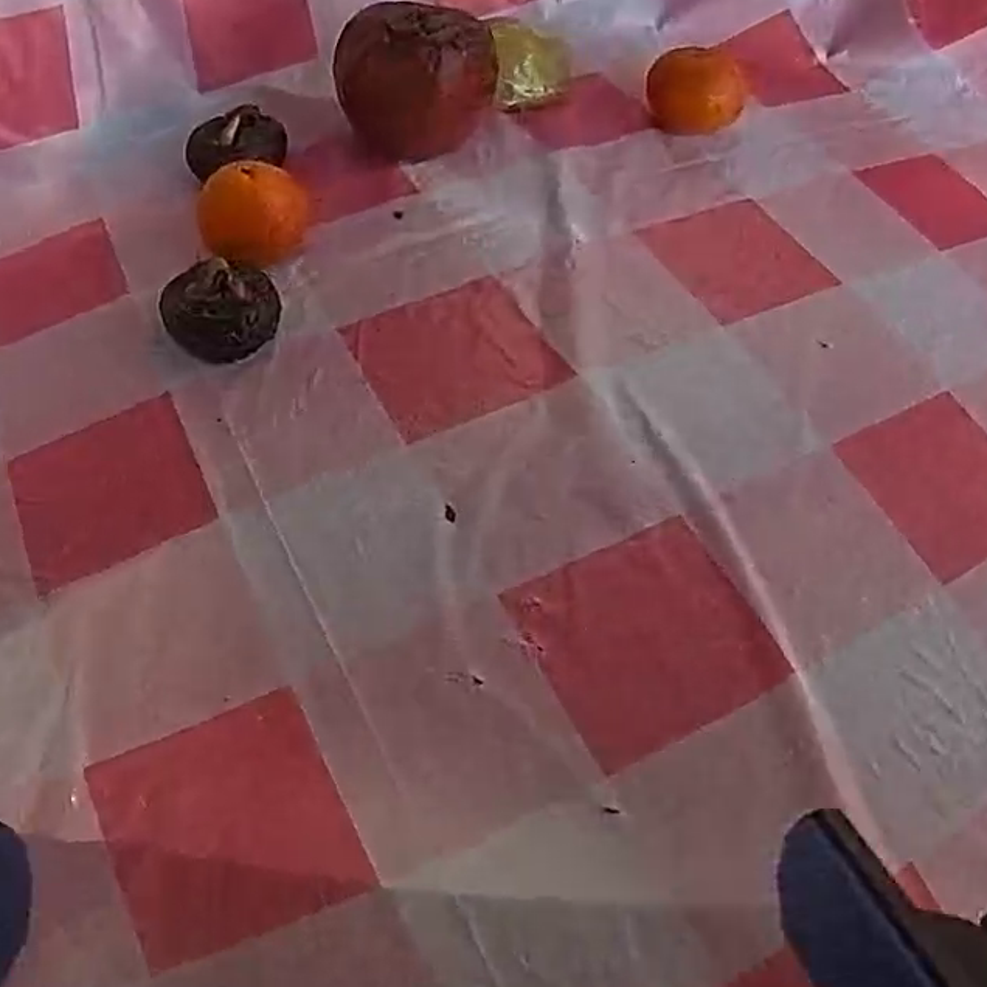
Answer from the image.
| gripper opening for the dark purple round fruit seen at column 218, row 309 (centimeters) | 3.6 |
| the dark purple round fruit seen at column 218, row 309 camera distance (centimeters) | 28.5 |
